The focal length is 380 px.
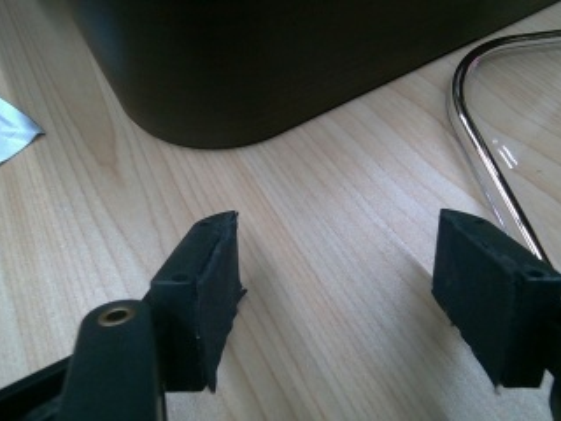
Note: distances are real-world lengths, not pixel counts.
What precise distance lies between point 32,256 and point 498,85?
0.566 feet

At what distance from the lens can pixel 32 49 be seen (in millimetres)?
171

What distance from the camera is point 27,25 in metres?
0.18

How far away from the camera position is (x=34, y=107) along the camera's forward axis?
152 millimetres

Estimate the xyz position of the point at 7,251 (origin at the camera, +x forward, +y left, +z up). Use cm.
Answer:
(11.9, 8.2, -1.2)

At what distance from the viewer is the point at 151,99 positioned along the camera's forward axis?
0.386 ft

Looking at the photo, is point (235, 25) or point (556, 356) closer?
point (556, 356)

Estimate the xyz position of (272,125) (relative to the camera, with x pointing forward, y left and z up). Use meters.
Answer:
(0.130, 0.002, 0.029)

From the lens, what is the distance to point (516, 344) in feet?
0.20

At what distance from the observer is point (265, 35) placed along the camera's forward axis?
0.10 metres

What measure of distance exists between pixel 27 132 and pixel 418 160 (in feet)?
0.46

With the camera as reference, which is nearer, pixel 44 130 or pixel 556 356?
pixel 556 356

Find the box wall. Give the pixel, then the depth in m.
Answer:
(284,60), 0.110 m

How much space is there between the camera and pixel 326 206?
0.393 ft

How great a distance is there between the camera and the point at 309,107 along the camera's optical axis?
5.20 inches

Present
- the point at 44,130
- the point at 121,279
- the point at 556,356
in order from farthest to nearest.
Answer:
the point at 44,130 > the point at 121,279 > the point at 556,356

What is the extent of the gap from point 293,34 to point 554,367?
0.10m
